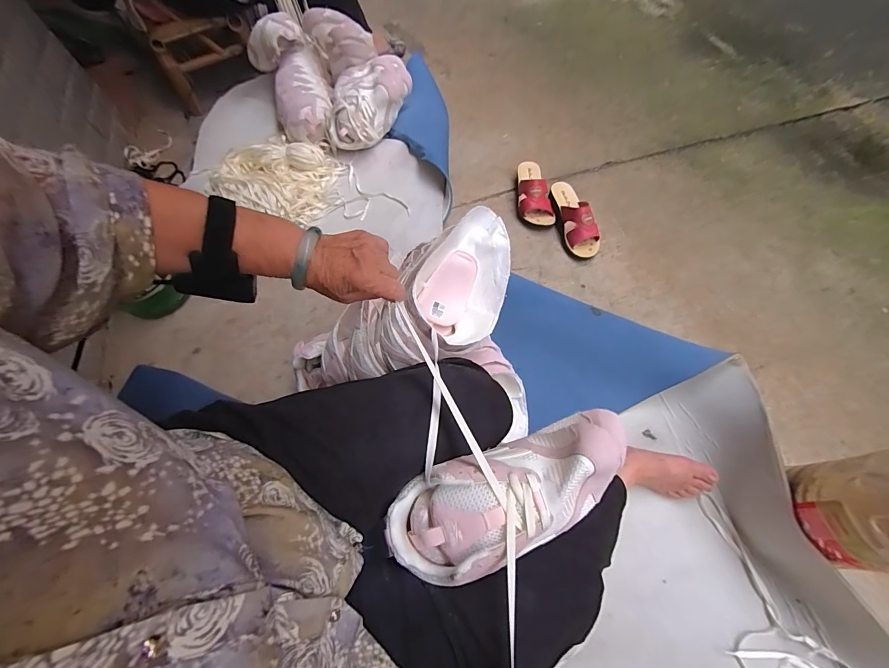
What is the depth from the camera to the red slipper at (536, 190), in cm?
100.3
